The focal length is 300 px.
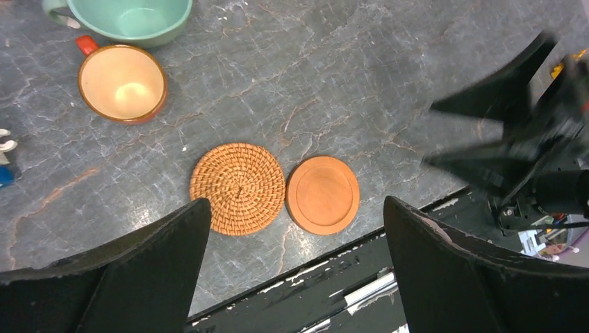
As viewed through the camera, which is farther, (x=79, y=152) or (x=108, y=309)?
(x=79, y=152)

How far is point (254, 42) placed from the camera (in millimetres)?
337

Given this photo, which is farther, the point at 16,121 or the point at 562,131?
the point at 16,121

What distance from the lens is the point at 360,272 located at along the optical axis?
0.355m

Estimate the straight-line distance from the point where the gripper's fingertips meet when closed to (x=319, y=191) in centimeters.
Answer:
19.4

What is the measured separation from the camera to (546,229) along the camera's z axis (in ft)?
1.501

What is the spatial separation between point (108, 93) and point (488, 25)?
0.523 metres

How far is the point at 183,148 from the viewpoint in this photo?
0.305 m

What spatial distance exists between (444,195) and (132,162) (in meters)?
0.377

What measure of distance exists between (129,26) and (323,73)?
0.209 meters

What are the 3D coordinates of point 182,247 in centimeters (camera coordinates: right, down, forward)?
(-4.4, 3.0, 11.3)

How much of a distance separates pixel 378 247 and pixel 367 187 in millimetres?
74

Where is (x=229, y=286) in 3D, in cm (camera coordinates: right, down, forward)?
(-7.2, 12.2, 30.8)

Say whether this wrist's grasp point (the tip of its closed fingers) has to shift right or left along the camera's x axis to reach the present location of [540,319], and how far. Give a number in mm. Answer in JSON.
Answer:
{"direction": "right", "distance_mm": 47}

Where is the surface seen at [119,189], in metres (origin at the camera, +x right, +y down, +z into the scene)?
(-0.171, 0.021, 0.283)

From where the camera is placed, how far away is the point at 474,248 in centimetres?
8.3

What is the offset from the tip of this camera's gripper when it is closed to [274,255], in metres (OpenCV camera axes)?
(-0.025, 0.077, 0.176)

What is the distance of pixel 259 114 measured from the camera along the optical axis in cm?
33.3

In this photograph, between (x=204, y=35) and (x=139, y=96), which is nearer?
(x=139, y=96)

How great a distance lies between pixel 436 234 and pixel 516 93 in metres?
0.290

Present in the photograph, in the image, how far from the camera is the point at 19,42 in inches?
10.56

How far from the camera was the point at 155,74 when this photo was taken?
25.9 centimetres

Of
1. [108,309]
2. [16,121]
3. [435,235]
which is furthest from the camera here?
[16,121]

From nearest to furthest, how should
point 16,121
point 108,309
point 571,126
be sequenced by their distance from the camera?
1. point 108,309
2. point 571,126
3. point 16,121

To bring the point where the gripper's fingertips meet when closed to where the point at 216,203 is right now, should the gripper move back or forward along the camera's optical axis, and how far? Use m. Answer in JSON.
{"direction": "forward", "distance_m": 0.154}

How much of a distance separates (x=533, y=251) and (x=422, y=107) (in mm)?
279

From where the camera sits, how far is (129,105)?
28.8 cm
